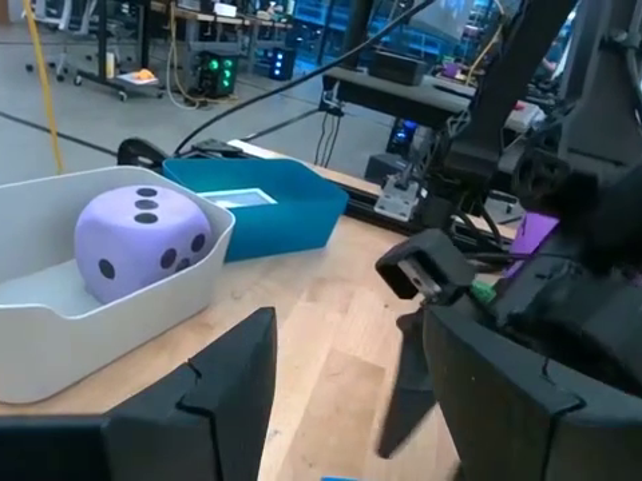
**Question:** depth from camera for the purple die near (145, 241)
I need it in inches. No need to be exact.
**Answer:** approximately 12 inches

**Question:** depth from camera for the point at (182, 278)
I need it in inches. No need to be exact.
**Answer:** approximately 12 inches

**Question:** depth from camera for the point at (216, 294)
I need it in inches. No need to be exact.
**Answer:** approximately 15 inches

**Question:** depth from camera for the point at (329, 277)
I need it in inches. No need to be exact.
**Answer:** approximately 18 inches

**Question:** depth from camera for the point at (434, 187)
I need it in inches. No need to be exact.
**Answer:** approximately 24 inches

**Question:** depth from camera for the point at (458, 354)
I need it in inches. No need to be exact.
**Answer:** approximately 3 inches

